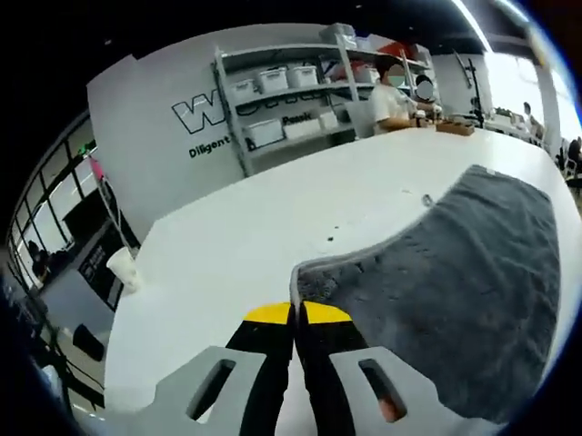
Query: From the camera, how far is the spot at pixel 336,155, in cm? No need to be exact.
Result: ~78 cm
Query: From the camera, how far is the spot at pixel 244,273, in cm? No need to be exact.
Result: ~29 cm
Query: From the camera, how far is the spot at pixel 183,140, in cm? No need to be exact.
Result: ~191 cm
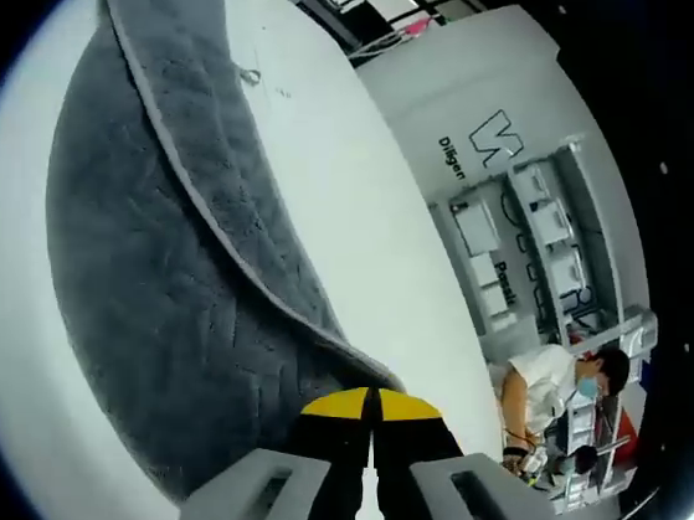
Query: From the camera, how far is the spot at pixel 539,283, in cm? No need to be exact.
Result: ~197 cm
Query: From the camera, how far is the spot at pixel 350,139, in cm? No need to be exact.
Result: ~43 cm
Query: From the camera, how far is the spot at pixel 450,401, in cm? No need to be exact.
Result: ~36 cm
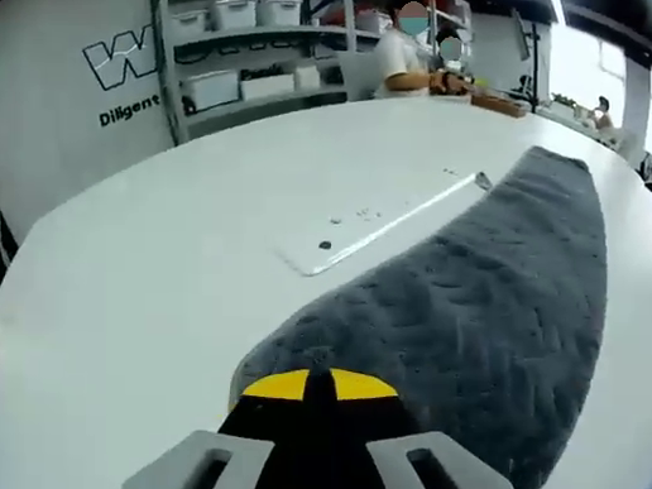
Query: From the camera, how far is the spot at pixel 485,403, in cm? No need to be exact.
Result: ~9 cm
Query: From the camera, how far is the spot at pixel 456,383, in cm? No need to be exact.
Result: ~10 cm
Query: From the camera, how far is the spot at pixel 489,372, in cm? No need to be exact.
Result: ~10 cm
